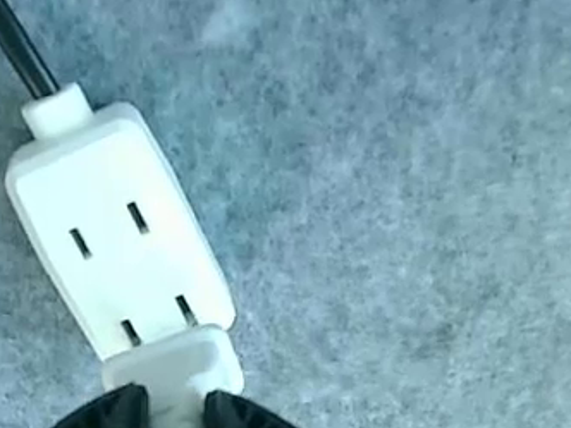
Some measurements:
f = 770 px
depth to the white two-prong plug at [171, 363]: 14.0 cm.
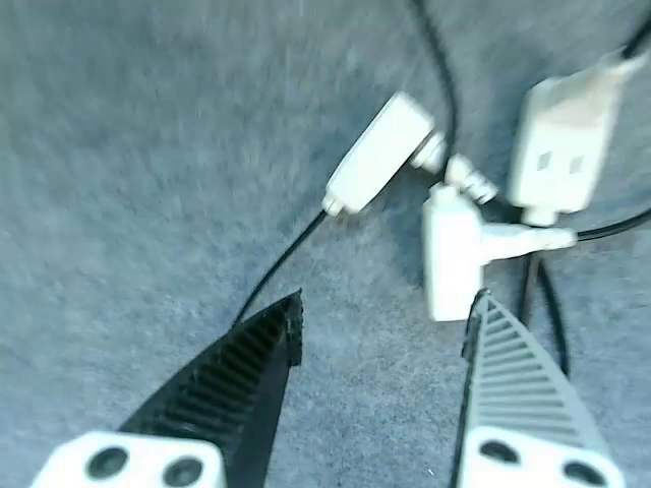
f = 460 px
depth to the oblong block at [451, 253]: 18.9 cm.
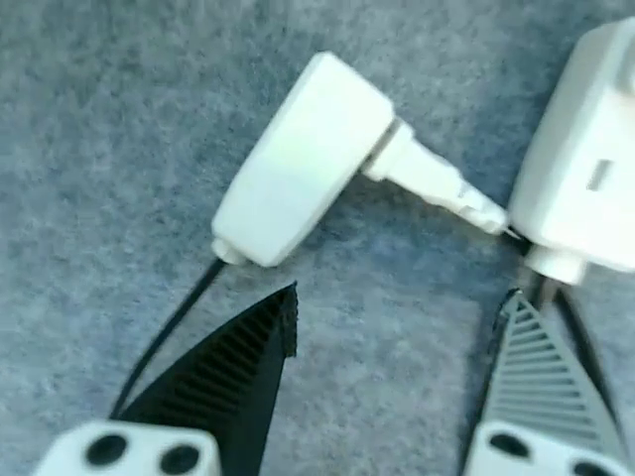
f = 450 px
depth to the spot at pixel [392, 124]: 9.7 cm.
